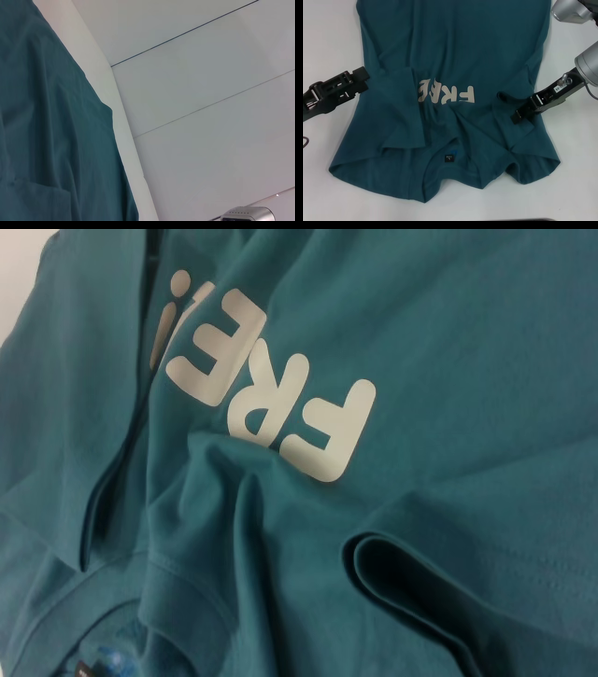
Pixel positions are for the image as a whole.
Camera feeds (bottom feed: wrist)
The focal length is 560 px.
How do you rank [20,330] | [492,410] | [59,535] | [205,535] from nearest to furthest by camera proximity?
[492,410] → [205,535] → [59,535] → [20,330]

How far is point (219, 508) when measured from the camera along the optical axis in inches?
9.93

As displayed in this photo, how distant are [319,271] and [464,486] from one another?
0.116 metres

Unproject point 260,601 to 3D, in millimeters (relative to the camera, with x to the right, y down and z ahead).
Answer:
(-17, 59, 229)

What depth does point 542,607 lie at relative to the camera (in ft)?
0.612

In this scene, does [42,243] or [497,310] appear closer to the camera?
[497,310]

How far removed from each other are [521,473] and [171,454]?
0.158 metres

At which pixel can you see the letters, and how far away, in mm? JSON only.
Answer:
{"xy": [281, 406], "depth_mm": 257}

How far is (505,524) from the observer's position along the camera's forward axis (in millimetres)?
196

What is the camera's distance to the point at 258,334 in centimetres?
26.8

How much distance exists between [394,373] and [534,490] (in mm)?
71

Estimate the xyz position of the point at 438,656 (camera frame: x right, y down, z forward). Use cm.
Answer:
(4.7, 7.0, 20.1)

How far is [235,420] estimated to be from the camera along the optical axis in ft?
0.883

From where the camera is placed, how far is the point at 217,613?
0.811 feet

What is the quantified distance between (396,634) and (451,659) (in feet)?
0.067

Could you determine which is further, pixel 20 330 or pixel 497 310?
pixel 20 330

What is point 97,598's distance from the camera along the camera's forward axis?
29.0cm

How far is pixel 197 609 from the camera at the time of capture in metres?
0.250
